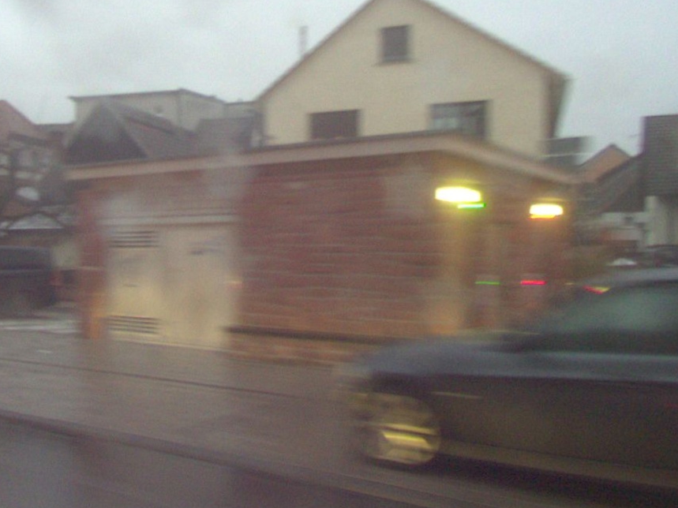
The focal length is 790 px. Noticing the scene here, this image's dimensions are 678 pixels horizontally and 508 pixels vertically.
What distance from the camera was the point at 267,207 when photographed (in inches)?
448

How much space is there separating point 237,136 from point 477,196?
36.2 meters

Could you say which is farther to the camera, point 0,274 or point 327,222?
point 0,274

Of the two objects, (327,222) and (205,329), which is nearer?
(327,222)

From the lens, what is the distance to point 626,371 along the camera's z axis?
496 cm

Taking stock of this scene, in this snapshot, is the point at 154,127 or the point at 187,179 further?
the point at 154,127

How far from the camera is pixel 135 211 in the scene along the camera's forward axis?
512 inches

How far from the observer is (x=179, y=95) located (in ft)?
148

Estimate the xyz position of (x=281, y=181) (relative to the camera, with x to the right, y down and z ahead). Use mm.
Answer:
(-828, -1011, 11280)

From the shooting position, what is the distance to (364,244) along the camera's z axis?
1068 cm

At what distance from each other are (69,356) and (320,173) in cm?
459

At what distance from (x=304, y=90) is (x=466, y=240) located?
1587 cm

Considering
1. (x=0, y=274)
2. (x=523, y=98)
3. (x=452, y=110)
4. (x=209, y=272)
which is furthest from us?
(x=452, y=110)

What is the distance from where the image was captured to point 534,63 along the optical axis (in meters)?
24.4

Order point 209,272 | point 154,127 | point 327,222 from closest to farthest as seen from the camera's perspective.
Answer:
point 327,222, point 209,272, point 154,127

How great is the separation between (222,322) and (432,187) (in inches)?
155

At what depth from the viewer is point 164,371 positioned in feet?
33.6

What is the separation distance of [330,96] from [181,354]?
15.5 meters

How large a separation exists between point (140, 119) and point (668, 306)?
3725 cm

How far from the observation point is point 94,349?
502 inches

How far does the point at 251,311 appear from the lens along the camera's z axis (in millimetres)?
11577

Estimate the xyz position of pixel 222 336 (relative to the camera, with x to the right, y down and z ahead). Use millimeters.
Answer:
(-1793, 1227, 11993)

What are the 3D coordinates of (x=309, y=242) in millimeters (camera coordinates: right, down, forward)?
(-427, -153, 11090)
